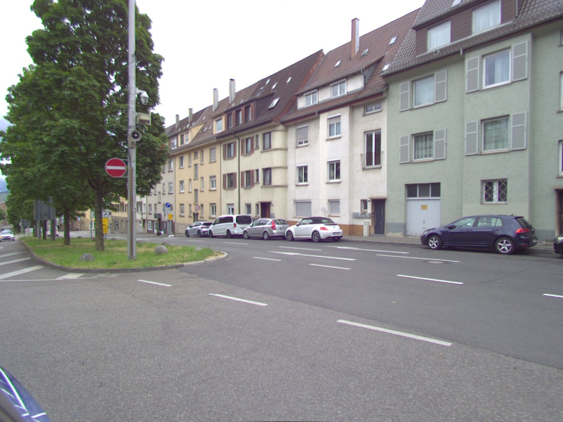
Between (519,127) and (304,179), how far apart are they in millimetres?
15396

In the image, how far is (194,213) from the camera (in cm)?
4229

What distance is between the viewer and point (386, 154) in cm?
2150

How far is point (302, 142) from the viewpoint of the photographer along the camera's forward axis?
2828 cm

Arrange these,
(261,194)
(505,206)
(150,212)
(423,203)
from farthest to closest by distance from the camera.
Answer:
1. (150,212)
2. (261,194)
3. (423,203)
4. (505,206)

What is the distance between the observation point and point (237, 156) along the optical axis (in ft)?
112

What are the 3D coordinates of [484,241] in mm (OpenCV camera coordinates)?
(7693, 1110, 13166)

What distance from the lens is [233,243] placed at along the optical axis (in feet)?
76.3

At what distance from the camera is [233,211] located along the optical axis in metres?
34.7

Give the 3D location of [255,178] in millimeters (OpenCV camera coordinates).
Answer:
(-2329, -2859, 31607)

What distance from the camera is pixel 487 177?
16.4 m

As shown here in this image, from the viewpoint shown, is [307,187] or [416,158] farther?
[307,187]

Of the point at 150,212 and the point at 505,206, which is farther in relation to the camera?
the point at 150,212

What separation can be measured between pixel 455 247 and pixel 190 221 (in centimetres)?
3446

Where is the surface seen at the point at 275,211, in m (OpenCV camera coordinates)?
(-0.47, 0.02, 29.25)

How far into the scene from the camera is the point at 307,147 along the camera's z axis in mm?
27248

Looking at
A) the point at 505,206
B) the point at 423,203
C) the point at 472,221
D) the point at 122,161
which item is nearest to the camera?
the point at 122,161

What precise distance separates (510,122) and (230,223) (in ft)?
64.5

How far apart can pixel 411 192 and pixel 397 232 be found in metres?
3.18

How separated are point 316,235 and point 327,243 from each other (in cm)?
83

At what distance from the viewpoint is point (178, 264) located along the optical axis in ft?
37.0

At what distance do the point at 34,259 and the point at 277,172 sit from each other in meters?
18.0

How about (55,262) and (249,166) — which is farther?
(249,166)
